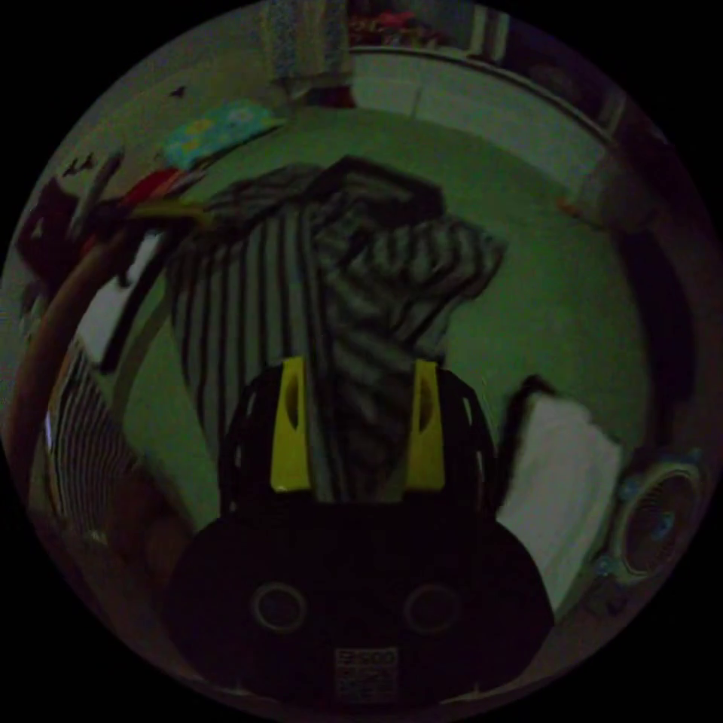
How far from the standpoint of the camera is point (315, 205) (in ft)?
1.096

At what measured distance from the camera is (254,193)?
0.331 metres

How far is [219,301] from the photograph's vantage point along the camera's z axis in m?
0.284

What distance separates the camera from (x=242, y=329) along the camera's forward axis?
280 mm

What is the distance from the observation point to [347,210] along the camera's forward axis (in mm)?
327

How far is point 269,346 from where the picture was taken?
0.268 metres
